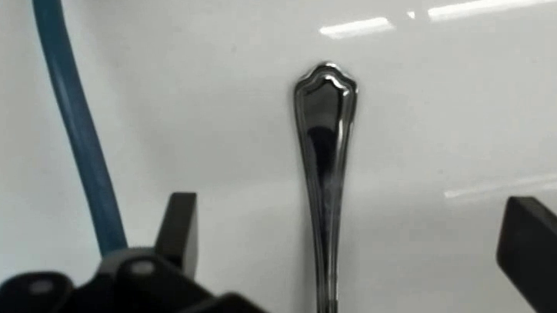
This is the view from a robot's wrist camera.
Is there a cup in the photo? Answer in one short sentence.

No, there is no cup in the photo.

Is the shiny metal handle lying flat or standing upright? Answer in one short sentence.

The metal handle is lying flat on the white surface.

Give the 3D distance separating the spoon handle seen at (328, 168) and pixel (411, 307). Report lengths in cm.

8.0 centimetres.

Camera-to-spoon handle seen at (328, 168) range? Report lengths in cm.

23.2 centimetres.

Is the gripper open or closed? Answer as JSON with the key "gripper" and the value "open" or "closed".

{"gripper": "open"}

